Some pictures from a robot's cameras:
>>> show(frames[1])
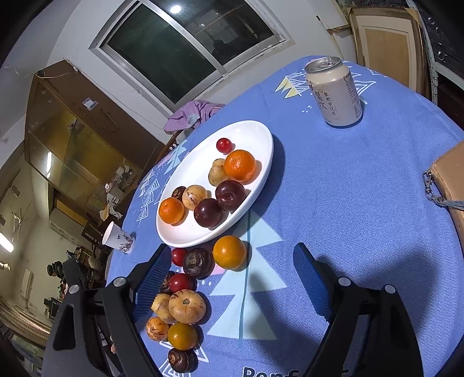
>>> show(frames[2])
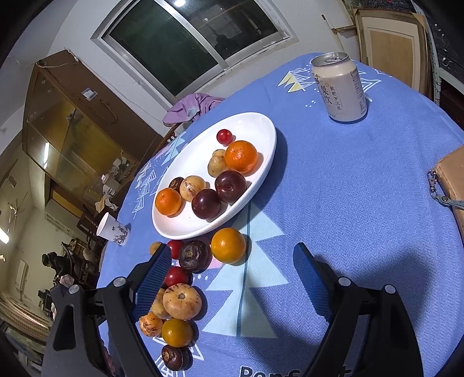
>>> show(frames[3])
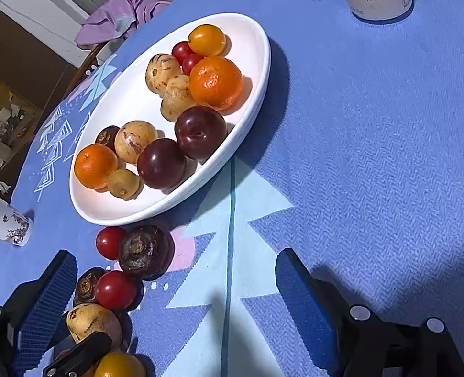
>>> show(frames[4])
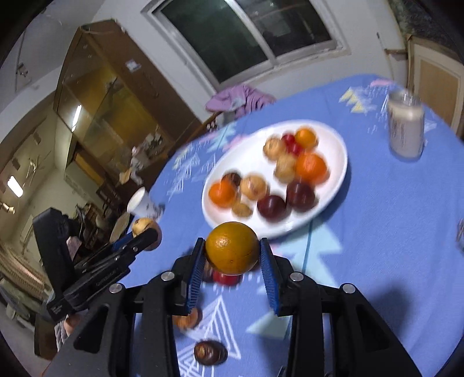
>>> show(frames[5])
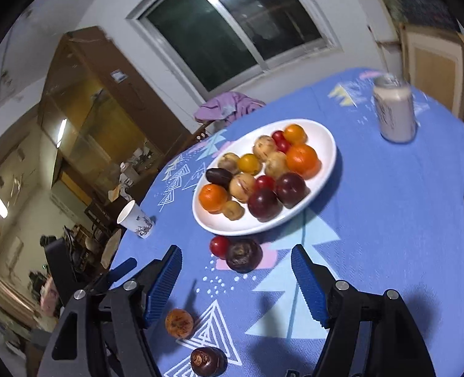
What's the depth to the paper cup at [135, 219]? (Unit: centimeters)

Approximately 41.3 centimeters.

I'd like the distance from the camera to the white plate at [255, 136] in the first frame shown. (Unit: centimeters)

About 29.4 centimeters.

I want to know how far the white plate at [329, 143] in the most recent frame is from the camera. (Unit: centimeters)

Somewhere near 24.2 centimeters.

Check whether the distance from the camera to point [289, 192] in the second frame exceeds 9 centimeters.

Yes.

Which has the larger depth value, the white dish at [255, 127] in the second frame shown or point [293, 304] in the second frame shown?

The more distant is the white dish at [255, 127] in the second frame shown.

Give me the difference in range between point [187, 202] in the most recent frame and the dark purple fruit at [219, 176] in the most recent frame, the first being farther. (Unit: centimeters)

Roughly 13.9 centimeters farther from the camera.

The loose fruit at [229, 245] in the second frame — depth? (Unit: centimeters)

Somewhere near 17.2 centimeters.

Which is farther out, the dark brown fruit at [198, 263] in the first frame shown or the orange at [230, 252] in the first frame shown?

The dark brown fruit is the farther one.

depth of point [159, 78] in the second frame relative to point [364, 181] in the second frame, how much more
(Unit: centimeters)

Something like 104.6 centimeters.

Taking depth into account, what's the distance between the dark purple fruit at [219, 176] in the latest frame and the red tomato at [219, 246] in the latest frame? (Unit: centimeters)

roughly 10.9 centimeters

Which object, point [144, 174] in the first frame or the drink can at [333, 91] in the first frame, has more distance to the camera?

I think point [144, 174] in the first frame.

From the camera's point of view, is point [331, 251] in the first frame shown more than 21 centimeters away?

No.

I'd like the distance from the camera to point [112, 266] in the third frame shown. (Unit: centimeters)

That's 24.8 centimeters.

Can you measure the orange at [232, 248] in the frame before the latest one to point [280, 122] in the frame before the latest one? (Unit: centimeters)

Close to 40.3 centimeters.

